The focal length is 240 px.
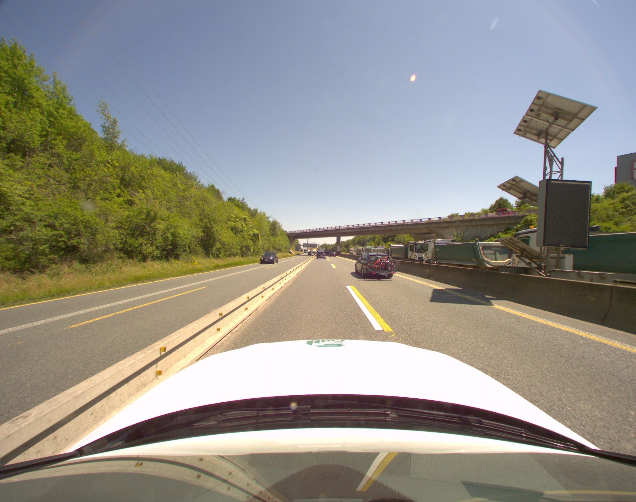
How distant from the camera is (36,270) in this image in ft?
35.4

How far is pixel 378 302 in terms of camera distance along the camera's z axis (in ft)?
23.1

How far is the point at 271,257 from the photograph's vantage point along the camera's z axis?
31.6 metres

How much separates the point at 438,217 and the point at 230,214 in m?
45.0

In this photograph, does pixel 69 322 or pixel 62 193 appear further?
pixel 62 193

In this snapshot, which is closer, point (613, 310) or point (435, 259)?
point (613, 310)

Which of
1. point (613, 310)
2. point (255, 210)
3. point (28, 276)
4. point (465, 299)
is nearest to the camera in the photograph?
point (613, 310)

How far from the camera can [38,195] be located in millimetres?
13432

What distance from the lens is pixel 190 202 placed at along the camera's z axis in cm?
3269

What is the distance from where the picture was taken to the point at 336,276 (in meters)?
14.7

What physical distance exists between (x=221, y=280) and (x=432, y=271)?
11727 mm

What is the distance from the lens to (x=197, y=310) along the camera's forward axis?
630 centimetres

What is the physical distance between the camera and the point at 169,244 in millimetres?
19685

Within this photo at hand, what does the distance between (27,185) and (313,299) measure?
698 inches

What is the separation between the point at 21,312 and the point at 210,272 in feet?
40.6

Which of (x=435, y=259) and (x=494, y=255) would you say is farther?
(x=435, y=259)

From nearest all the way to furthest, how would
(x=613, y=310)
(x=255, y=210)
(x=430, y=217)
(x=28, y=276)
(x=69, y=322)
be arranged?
(x=613, y=310) < (x=69, y=322) < (x=28, y=276) < (x=430, y=217) < (x=255, y=210)

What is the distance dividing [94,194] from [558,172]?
84.6 ft

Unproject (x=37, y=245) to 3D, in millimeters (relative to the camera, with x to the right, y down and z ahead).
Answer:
(-12752, -185, 10646)

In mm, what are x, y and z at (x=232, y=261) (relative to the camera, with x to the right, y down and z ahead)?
(-11380, 1485, 30279)

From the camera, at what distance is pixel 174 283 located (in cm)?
1178

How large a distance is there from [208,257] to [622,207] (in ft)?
168

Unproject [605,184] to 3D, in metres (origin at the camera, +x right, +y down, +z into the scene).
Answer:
(54.90, -12.49, 46.12)
